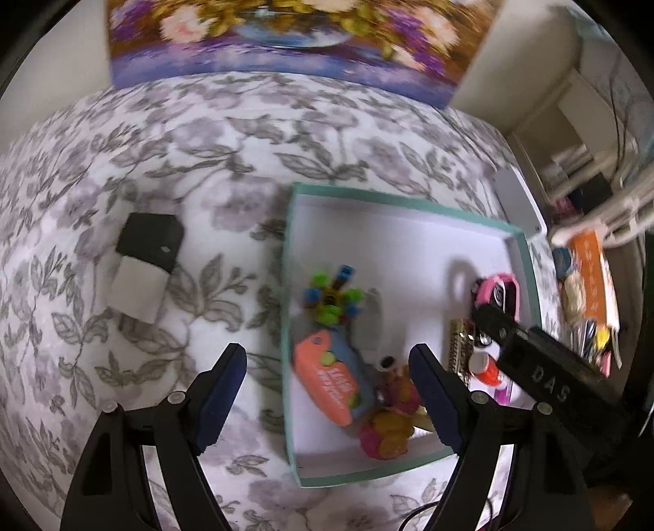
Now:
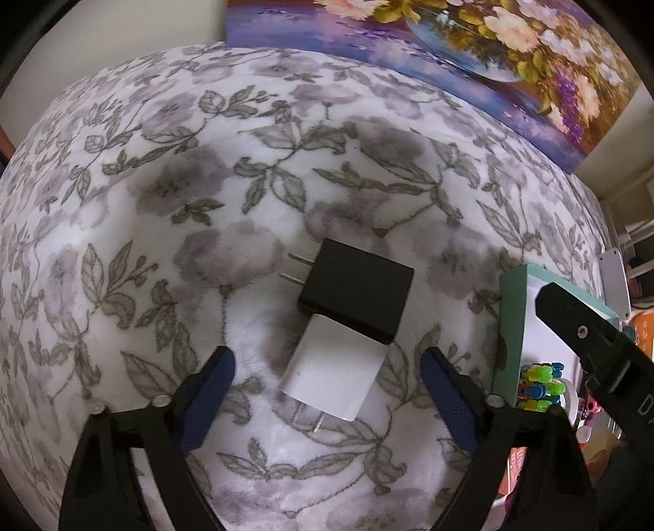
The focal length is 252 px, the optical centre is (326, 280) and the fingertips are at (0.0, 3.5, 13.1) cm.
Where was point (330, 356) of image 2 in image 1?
[129, 280]
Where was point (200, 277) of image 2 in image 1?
[85, 256]
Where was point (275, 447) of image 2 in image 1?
[122, 357]
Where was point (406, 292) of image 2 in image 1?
[180, 233]
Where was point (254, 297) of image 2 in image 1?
[108, 260]
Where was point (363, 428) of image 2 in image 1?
[169, 338]
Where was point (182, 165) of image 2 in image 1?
[78, 192]
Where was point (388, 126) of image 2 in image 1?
[205, 122]
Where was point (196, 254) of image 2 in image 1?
[84, 243]
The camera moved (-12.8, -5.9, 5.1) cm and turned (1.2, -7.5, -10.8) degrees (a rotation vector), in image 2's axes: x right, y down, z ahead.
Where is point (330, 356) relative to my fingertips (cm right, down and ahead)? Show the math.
Match in image 1: (129, 280)
Lens distortion: too large to triangulate
Depth by eye ~ 11.2 cm
Right of the camera = (x - centre x) * depth / focal length = (330 - 326) * 11.2 / 252 = 0.2 cm
Down from the camera = (y - centre y) * depth / focal length = (356 - 280) * 11.2 / 252 = 3.4 cm
Offset = (right, down, depth) - fingertips = (0.2, 3.4, 11.2) - (0.0, 3.5, 13.1) = (0.2, -0.1, -1.9) cm
Is that point where the fingertips would close? yes
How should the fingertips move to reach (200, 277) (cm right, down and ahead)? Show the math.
Match in image 1: (85, 256)
Lens distortion: too large to triangulate
Depth by eye ~ 13.6 cm
Right of the camera ~ -7.4 cm
Down from the camera ~ -0.2 cm
Offset = (right, down, depth) - fingertips = (-7.4, -0.2, 13.6) - (0.0, 3.5, 13.1) = (-7.4, -3.7, 0.5) cm
Is that point where the fingertips would close? no
